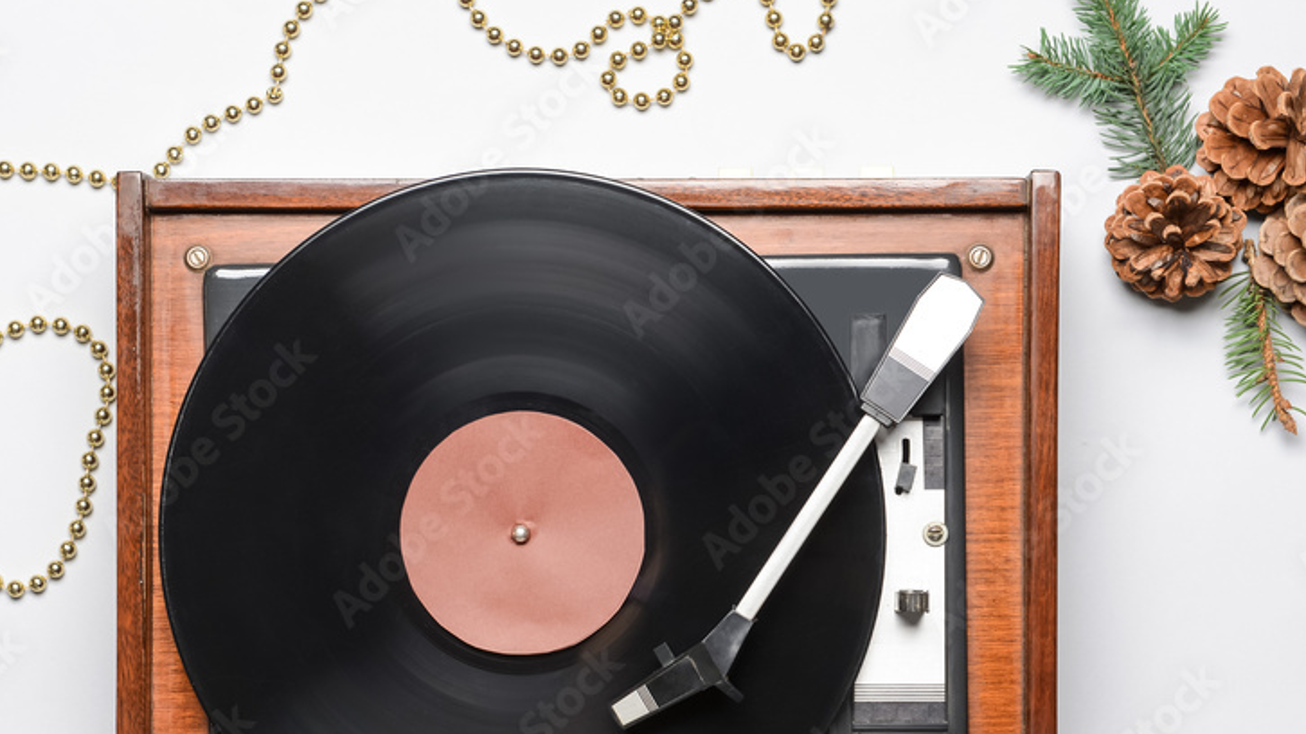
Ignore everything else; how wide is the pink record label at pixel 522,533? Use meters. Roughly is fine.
0.10 m
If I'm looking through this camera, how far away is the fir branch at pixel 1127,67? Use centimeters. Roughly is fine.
67 cm
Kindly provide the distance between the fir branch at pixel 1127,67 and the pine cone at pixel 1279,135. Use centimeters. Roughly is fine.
7 cm
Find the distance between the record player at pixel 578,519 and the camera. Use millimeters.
599 mm
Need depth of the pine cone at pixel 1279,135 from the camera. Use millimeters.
662 mm
